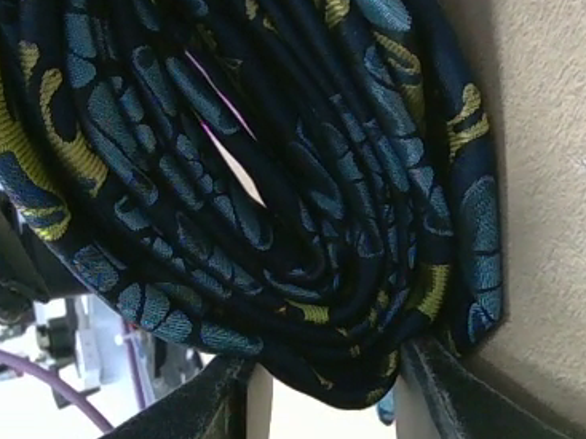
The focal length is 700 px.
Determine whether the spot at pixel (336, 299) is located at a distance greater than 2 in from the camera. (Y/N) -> Y
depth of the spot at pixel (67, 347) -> It's 67.5 in away.
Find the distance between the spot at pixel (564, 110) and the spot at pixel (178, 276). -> They're about 2.7 in apart.
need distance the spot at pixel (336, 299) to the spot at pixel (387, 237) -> Roughly 0.6 in in a straight line.
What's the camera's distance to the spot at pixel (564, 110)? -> Around 3.9 in.
